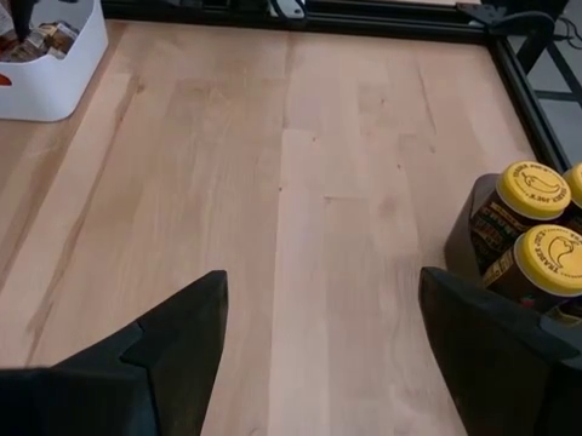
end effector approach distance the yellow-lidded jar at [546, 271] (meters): 0.124
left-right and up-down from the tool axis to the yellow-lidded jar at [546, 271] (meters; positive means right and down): +0.155, +0.062
